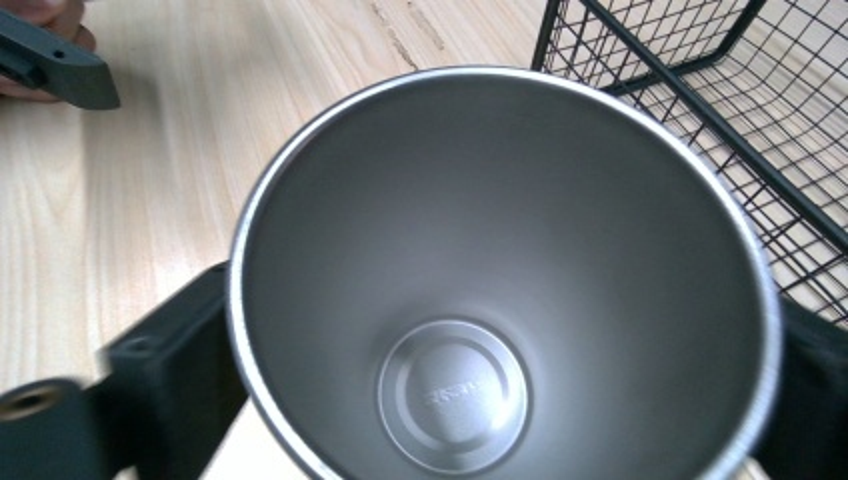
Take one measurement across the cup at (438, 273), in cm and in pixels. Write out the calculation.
Physical size ≈ 8.3 cm
Opposite edges: (231, 273), (769, 273)
Size in pixels = 769 - 231 = 538 px
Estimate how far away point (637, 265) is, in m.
0.08
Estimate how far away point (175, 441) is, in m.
0.06
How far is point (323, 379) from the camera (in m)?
0.09
